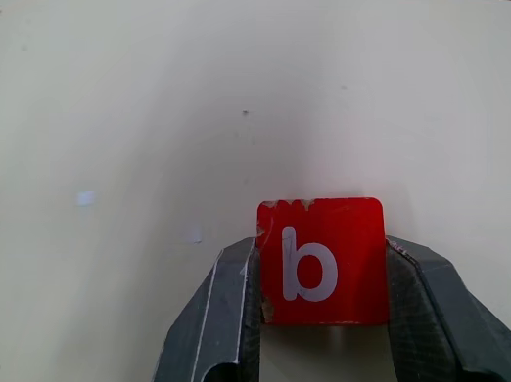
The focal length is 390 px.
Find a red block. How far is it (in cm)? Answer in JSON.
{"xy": [322, 244], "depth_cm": 9.6}
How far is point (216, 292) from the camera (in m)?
0.073
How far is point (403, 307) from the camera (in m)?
0.079
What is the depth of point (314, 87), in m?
0.133
